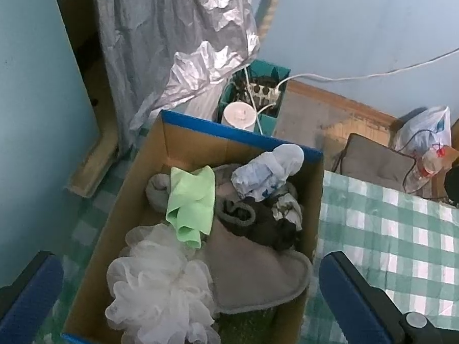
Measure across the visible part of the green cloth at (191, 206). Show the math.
Real size ≈ 5.3 cm
Edge pixels: (167, 203), (213, 209)
Size in the image = √((213 − 167)² + (209 − 203)²) = 46 px
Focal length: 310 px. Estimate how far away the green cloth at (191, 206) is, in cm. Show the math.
Depth = focal length × real size ÷ size in the image = 310 × 5.3 ÷ 46 = 35.7 cm
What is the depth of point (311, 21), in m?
1.17
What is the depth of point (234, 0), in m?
0.52
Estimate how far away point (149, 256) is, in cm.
30.9
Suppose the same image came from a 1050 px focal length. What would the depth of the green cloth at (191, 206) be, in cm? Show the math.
Depth = focal length × real size ÷ size in the image = 1050 × 5.3 ÷ 46 = 121.0 cm
